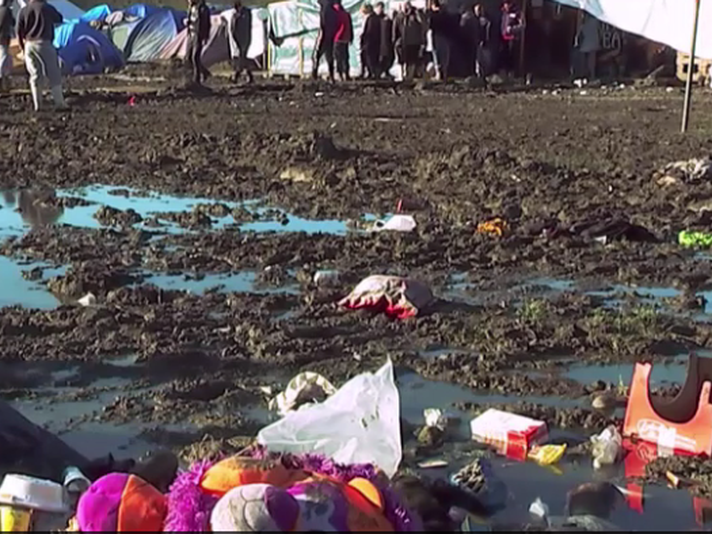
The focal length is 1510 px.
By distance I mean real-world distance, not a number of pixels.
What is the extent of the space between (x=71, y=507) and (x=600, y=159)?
33.6ft

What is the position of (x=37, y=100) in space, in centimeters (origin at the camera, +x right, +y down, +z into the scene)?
(-383, -200, 1793)

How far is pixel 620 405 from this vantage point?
5.35 metres

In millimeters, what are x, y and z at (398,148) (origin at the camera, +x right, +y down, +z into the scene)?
(379, -1087, 13965)

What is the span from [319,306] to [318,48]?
66.9 ft

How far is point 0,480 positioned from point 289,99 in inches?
734

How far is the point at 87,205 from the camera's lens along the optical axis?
10.3 metres

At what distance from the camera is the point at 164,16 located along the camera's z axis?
3535 cm

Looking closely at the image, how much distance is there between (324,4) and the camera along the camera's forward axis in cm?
2644

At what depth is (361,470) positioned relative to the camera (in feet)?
11.6

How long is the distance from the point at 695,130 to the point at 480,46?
11.0 m

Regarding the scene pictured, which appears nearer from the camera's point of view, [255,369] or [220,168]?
[255,369]

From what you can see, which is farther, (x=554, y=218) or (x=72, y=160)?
(x=72, y=160)

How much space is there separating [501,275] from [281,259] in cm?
117

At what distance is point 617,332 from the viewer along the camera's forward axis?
6.44 meters

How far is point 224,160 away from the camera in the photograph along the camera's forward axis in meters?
13.0

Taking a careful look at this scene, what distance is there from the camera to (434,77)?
2743 cm

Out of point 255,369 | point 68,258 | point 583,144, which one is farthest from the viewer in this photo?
point 583,144

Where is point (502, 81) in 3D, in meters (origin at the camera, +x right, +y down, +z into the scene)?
(2.57, -3.28, 27.18)

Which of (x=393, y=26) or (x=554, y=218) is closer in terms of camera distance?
(x=554, y=218)

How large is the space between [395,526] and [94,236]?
5.91 m

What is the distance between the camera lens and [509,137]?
1531 centimetres

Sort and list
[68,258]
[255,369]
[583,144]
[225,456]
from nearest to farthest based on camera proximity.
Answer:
1. [225,456]
2. [255,369]
3. [68,258]
4. [583,144]
